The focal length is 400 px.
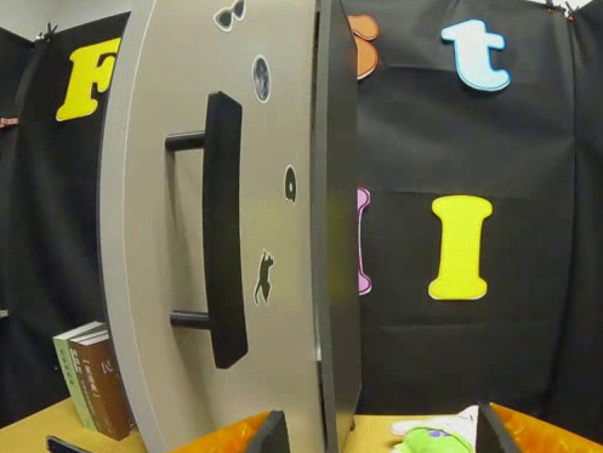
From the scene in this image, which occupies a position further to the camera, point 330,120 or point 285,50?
point 330,120

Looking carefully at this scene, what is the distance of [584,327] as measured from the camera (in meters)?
0.815

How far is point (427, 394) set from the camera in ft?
3.224

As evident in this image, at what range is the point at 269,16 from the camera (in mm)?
310

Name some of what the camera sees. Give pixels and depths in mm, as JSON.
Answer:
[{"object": "door", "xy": [168, 215], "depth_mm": 180}, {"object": "plush toy", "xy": [432, 447], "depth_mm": 575}]

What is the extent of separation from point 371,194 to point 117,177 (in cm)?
87.8

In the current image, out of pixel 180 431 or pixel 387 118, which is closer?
pixel 180 431

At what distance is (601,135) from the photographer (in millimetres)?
790

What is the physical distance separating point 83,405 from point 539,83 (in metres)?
1.560

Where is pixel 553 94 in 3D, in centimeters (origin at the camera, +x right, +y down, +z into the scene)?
(72.4, -46.1, 91.0)

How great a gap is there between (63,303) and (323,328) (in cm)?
106.0

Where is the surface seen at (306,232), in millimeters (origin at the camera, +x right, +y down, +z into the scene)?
(5, 8, 466)

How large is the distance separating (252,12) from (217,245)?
0.756ft

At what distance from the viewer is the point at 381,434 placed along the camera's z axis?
0.743 meters

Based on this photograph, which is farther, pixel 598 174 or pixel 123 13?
pixel 123 13

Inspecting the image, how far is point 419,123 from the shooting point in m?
0.966

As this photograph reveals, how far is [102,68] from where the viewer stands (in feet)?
3.576

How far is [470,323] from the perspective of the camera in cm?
95.9
